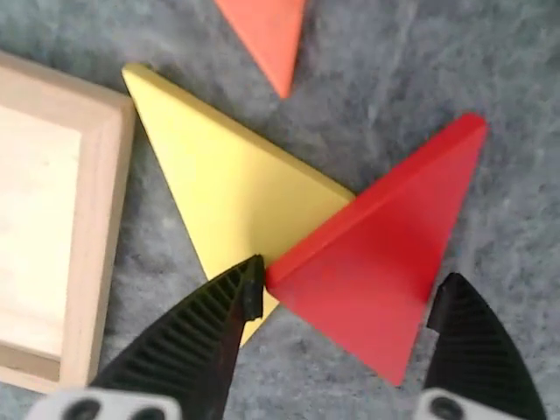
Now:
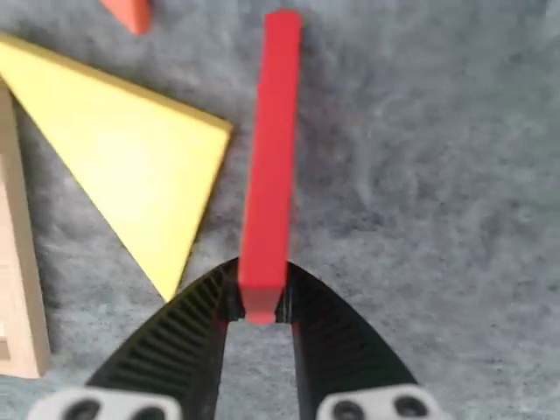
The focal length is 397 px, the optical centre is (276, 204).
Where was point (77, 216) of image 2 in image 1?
[157, 252]
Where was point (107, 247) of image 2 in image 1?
[180, 284]
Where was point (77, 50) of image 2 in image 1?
[203, 95]
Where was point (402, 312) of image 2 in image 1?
hidden
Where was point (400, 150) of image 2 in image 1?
[511, 236]
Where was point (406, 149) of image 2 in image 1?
[517, 236]
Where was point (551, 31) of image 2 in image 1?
out of view
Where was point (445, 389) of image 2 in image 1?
out of view
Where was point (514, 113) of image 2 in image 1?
out of view
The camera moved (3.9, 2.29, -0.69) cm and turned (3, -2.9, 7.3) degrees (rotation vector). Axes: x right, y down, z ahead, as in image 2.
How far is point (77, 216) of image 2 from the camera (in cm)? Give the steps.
Same point in image 1: (157, 252)
Lens distortion: small
With the camera's turn undone = (157, 252) rotated by (-3, 2.9, -7.3) degrees = (186, 286)
Parallax in x = 186 - 77 = 109 px
Pixels from centre = 186 - 276 = -90 px
Depth = (focal length * move right - pixels from centre * move ahead) / parallax = (397 * 3.9 - (-90) * (-0.69)) / 109 = (1548.3 - 62.1) / 109 = 1486.2 / 109 = 13.6 cm
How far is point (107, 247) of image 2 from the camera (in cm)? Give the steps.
Same point in image 1: (180, 284)
Lens distortion: small
With the camera's turn undone = (180, 284) rotated by (-3, 2.9, -7.3) degrees = (212, 315)
Parallax in x = 212 - 107 = 105 px
Pixels from centre = 212 - 276 = -64 px
Depth = (focal length * move right - pixels from centre * move ahead) / parallax = (397 * 3.9 - (-64) * (-0.69)) / 105 = (1548.3 - 44.16) / 105 = 1504.14 / 105 = 14.3 cm
